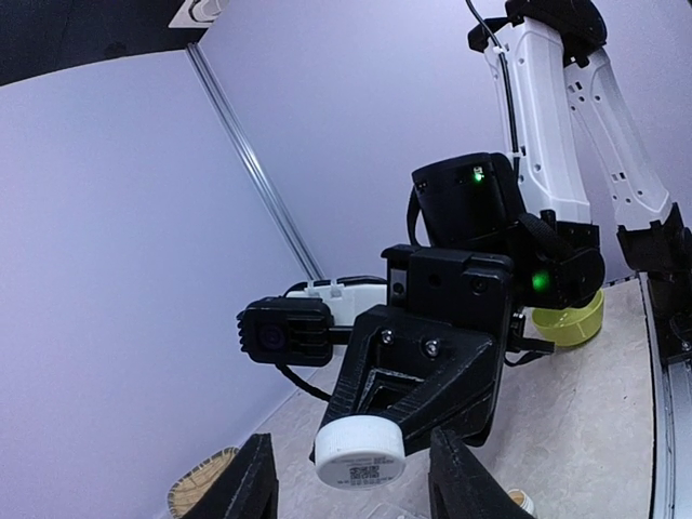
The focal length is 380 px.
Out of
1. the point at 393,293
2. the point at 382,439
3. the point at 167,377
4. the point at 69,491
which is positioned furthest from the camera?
the point at 167,377

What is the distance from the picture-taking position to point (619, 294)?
494 millimetres

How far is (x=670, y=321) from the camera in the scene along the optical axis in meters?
0.33

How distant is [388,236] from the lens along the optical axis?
2.783ft

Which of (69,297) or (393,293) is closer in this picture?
(393,293)

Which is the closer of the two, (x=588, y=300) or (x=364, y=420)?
(x=364, y=420)

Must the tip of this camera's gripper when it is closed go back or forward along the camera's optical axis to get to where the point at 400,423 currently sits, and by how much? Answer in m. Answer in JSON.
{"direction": "forward", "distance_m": 0.026}

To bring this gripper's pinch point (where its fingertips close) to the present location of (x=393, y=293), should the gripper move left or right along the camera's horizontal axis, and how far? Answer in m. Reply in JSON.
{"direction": "right", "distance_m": 0.021}

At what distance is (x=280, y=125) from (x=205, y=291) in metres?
0.43

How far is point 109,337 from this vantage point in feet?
2.01

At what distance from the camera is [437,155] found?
70.5cm

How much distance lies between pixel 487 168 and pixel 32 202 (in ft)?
2.53

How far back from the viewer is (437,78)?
2.091ft

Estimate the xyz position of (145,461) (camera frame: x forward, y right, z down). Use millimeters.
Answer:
(580, -379, 377)

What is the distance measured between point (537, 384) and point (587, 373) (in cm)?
6.8

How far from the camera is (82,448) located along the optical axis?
1.663 feet

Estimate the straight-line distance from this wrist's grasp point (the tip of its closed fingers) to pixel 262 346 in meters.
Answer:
0.12

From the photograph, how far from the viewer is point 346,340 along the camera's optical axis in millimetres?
204

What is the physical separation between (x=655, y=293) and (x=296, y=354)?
1.439 ft

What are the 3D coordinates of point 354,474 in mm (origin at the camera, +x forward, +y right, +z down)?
(97, 2, 60)

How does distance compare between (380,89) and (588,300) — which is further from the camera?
(380,89)

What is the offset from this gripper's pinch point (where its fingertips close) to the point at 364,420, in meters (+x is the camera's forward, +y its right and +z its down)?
(0.005, 0.004, -0.007)

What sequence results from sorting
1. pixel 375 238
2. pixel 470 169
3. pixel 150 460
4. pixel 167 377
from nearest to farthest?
pixel 470 169 < pixel 150 460 < pixel 167 377 < pixel 375 238

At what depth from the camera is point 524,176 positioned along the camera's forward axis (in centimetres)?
26.3

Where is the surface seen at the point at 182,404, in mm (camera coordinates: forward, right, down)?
(671, -326, 286)

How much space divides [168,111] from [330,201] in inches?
18.49

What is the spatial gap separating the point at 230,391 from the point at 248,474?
2.483 feet
